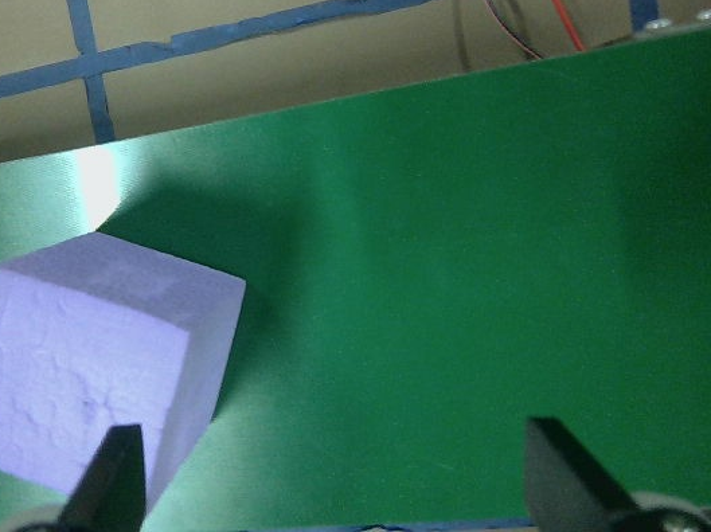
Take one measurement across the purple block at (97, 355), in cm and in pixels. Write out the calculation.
Physical size ≈ 8.1 cm
Endpoints: (62, 494), (126, 243)
Apparent size = sqrt((126 - 62)^2 + (494 - 243)^2) = 259 px
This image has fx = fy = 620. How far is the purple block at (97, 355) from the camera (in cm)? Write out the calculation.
Depth = focal length * physical size / apparent size = 620 * 8.1 / 259 = 19.4 cm
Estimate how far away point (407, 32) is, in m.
0.262
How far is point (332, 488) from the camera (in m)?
0.220
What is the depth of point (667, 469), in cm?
19.8
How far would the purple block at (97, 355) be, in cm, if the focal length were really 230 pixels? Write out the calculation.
Depth = focal length * physical size / apparent size = 230 * 8.1 / 259 = 7.2 cm
